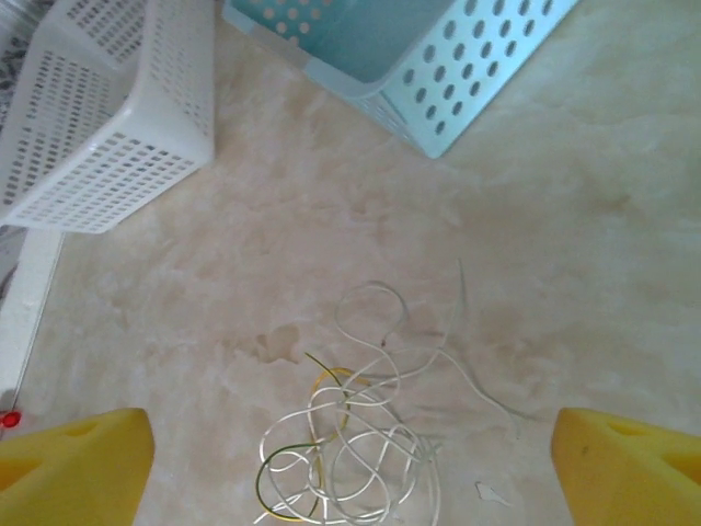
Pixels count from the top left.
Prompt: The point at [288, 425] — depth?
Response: ~0.272m

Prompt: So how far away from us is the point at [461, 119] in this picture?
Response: ~0.260m

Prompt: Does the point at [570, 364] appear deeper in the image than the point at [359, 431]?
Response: Nope

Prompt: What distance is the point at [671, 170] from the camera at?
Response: ~0.203m

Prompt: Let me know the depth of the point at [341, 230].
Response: ~0.303m

